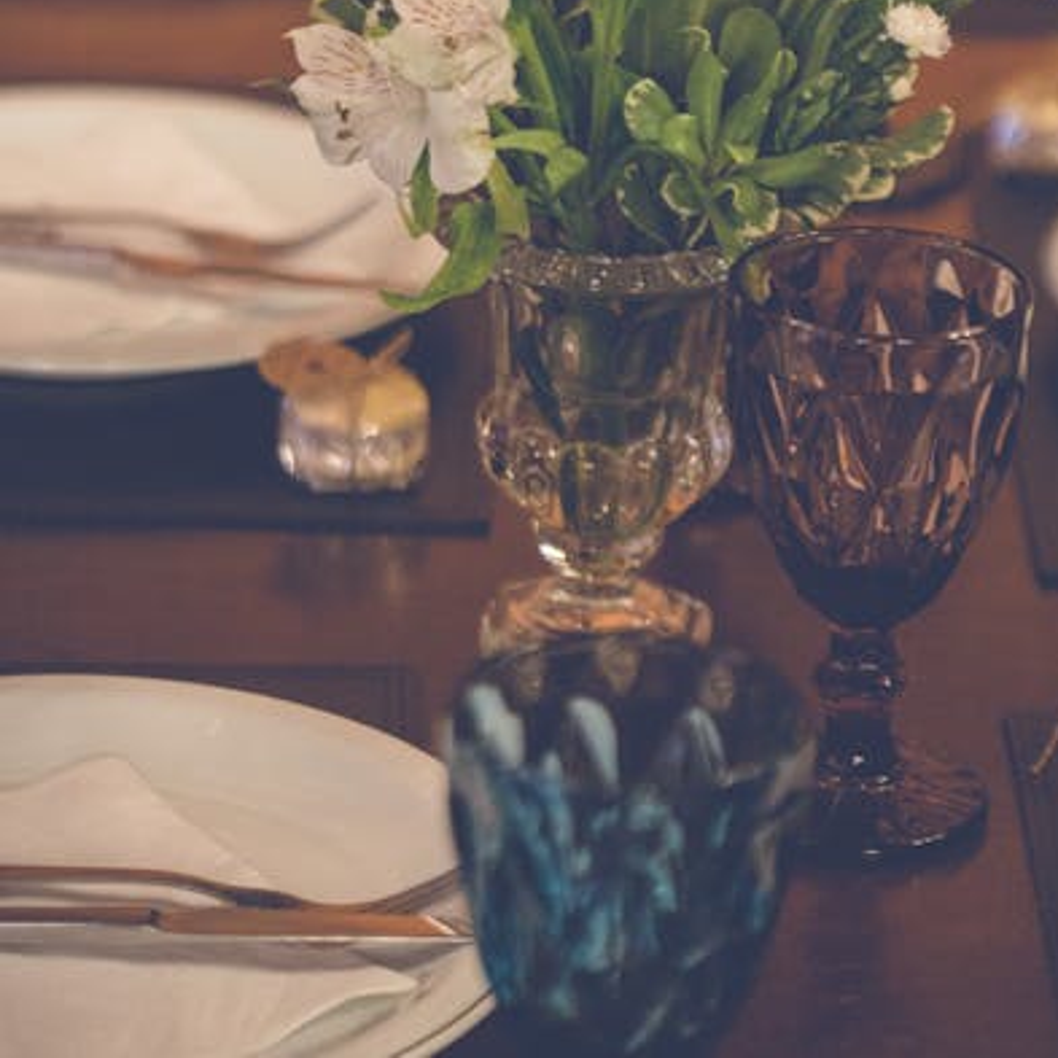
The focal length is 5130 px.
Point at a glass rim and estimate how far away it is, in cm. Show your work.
Position in the image: (873, 332)
Edge pixels: (730, 278), (1032, 292)
Size in pixels = sqrt((1032 - 730)**2 + (292 - 278)**2) = 302 px
True size ~ 8.2 cm
Distance = focal length * true size / size in pixels = 5130 * 8.2 / 302 = 139.3 cm
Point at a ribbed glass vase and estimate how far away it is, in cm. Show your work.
Position in the image: (601, 429)
Edge pixels: (585, 628), (617, 262)
Size in pixels = sqrt((617 - 585)**2 + (628 - 262)**2) = 367 px
True size ~ 10.0 cm
Distance = focal length * true size / size in pixels = 5130 * 10.0 / 367 = 139.8 cm
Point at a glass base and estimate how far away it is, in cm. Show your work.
Position in the image: (588, 612)
Edge pixels: (483, 615), (709, 612)
Size in pixels = sqrt((709 - 483)**2 + (615 - 612)**2) = 226 px
True size ~ 6.3 cm
Distance = focal length * true size / size in pixels = 5130 * 6.3 / 226 = 143.0 cm
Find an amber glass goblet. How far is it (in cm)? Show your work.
Position in the image: (876, 480)
Edge pixels: (870, 227), (881, 857)
Size in pixels = sqrt((881 - 870)**2 + (857 - 227)**2) = 630 px
True size ~ 16.8 cm
Distance = focal length * true size / size in pixels = 5130 * 16.8 / 630 = 136.8 cm
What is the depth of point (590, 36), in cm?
138.9
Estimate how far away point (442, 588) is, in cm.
148.7
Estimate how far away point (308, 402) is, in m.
1.528
